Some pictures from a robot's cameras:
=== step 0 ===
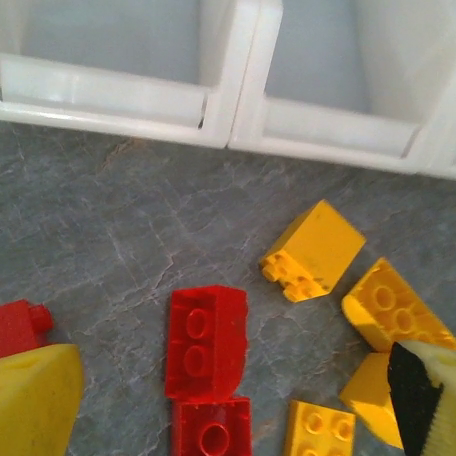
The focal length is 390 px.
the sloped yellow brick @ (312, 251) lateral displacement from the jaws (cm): right 3.9
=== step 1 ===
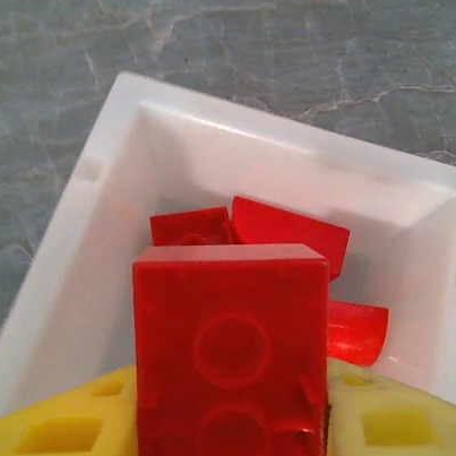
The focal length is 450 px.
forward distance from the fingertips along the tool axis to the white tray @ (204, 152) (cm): 7.7
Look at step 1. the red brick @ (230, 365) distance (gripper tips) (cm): 2.6
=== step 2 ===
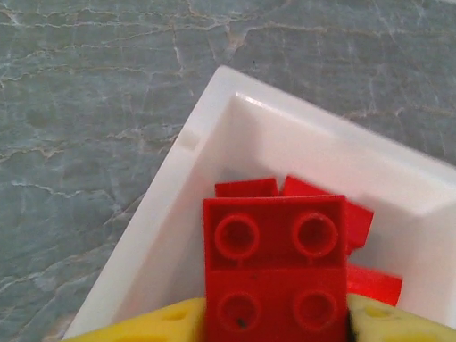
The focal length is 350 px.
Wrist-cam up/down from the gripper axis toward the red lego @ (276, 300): up
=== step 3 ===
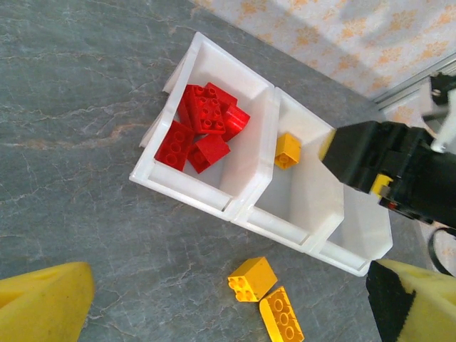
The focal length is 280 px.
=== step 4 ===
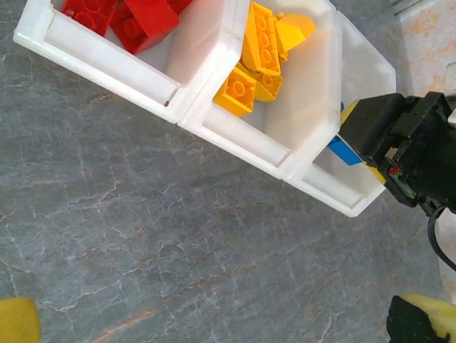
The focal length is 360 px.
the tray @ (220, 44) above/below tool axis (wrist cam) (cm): up 5.0
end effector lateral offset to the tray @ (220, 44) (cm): right 0.5
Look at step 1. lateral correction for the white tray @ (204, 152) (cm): left 1.2
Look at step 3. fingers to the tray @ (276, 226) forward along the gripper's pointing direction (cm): 20.5
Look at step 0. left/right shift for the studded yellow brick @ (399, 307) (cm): right 9.1
